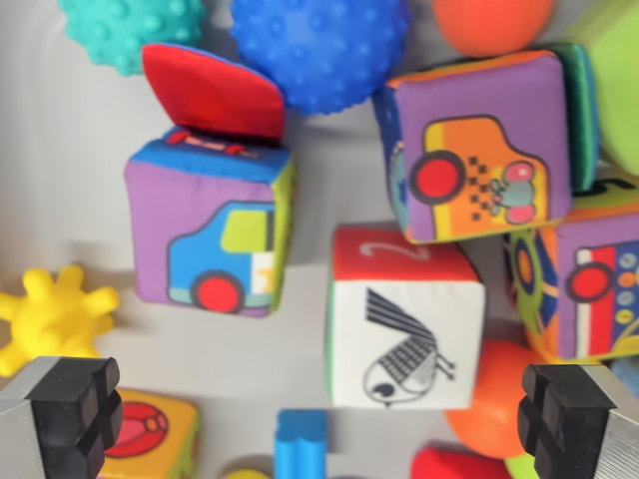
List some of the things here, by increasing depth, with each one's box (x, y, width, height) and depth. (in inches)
1. blue plastic block: [232, 0, 176, 114]; 8.7 in
2. purple bus print cube: [375, 51, 196, 192]; 9.1 in
3. teal spiky ball: [59, 0, 147, 76]; 9.3 in
4. purple bus print cube: [125, 45, 169, 272]; 9.5 in
5. orange ball: [433, 0, 122, 57]; 9.7 in
6. purple bus print cube: [507, 168, 132, 194]; 10.0 in
7. white bird print cube: [325, 226, 161, 183]; 10.3 in
8. yellow knobby toy: [0, 265, 119, 111]; 11.6 in
9. orange ball: [445, 340, 98, 119]; 11.9 in
10. blue plastic block: [275, 410, 51, 69]; 13.6 in

